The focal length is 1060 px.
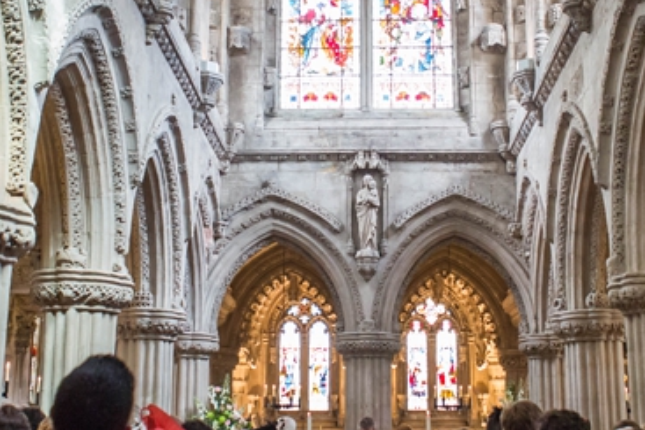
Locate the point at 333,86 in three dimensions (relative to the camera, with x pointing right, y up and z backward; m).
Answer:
(0.22, 2.63, -21.62)

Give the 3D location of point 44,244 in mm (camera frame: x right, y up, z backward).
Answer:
(-2972, -314, -11460)

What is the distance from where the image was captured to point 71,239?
11.2 metres

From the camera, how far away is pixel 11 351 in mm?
22132

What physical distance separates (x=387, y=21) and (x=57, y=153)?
11980mm

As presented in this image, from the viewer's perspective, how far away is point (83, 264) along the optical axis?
37.0ft

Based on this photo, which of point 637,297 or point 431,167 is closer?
point 637,297

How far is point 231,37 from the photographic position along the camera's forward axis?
2095 centimetres

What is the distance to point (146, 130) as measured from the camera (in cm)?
1307

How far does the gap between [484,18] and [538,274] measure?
5.94m

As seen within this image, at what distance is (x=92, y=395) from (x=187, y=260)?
49.4 feet

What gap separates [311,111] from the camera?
21.3 meters

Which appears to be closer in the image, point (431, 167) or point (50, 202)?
point (50, 202)

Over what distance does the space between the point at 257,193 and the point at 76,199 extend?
899 centimetres

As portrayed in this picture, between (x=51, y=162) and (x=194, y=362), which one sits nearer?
(x=51, y=162)

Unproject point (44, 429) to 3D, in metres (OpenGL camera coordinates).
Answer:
(-1.12, -0.86, -4.34)

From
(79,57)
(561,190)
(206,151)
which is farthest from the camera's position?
(206,151)

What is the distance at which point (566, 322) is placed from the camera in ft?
51.1

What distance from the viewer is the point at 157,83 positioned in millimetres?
13843

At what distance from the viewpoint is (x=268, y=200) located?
20118mm

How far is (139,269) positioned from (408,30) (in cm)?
907

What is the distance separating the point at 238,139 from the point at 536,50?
236 inches

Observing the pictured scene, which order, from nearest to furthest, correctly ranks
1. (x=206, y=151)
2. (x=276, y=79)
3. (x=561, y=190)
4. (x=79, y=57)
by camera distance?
1. (x=79, y=57)
2. (x=561, y=190)
3. (x=206, y=151)
4. (x=276, y=79)
